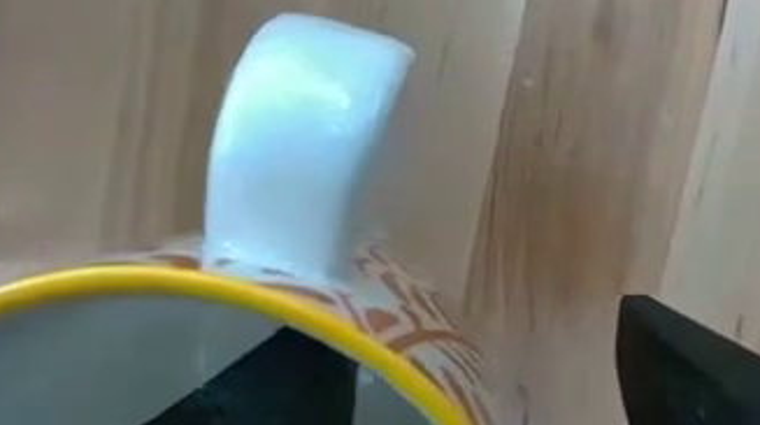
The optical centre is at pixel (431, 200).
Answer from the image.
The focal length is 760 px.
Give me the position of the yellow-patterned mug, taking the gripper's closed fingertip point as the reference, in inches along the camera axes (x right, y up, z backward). (-2.2, 0.0, 0.7)
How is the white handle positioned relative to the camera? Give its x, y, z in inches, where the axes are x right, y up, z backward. (-0.5, 0.5, -3.1)
